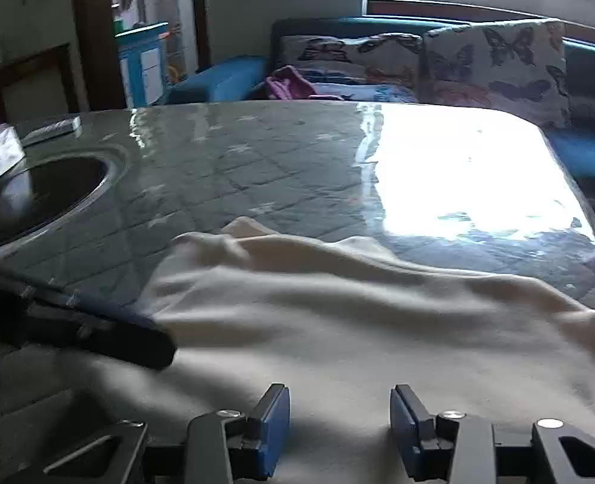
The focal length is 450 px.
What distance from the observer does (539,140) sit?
497 millimetres

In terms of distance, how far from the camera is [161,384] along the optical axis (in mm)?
186

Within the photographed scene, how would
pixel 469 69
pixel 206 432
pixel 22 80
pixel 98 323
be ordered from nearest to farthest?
pixel 206 432 < pixel 98 323 < pixel 469 69 < pixel 22 80

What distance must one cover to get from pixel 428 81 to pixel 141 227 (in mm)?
1688

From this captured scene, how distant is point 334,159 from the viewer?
1.479ft

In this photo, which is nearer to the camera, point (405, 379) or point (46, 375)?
point (405, 379)

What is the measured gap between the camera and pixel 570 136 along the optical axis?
4.951ft

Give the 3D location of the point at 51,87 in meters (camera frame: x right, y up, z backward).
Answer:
(-1.549, 0.991, -2.360)

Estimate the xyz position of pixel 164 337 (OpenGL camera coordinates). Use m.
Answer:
(-0.051, -0.035, -0.162)

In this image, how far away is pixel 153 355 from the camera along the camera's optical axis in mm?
160

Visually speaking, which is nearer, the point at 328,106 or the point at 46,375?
the point at 46,375

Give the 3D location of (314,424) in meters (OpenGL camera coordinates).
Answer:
(0.006, -0.070, -0.162)

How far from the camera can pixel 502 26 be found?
1.570 metres

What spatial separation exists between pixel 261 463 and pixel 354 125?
50.0cm

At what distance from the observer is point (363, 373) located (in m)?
0.186

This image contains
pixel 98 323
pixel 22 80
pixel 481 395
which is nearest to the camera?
pixel 98 323

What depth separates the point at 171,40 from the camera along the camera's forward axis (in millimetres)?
4011

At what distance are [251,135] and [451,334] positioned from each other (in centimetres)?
40.0

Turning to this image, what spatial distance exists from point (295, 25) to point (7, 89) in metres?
1.913

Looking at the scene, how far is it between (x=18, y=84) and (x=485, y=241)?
9.792ft

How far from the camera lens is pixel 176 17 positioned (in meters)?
4.004

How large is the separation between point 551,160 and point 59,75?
2.737m

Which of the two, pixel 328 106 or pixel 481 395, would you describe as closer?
pixel 481 395
